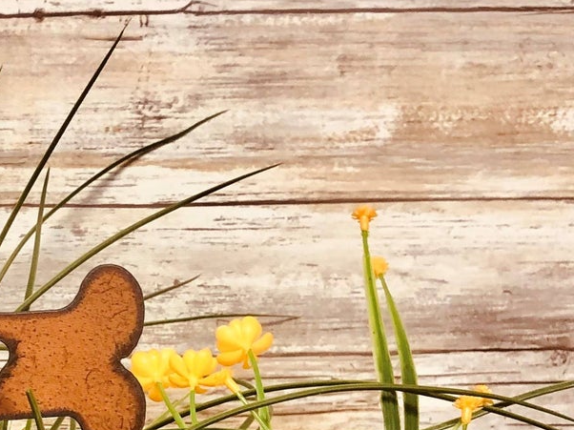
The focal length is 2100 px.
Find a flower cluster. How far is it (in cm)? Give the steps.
Position in the image: (202, 364)
Opposite edges: (140, 384), (272, 337)
Size in the image = √((272 − 140)² + (384 − 337)²) = 140 px
Actual size ≈ 5.7 cm
Depth = focal length × actual size ÷ size in the image = 2100 × 5.7 ÷ 140 = 85.5 cm
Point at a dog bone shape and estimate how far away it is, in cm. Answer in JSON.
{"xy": [22, 384], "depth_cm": 76.0}
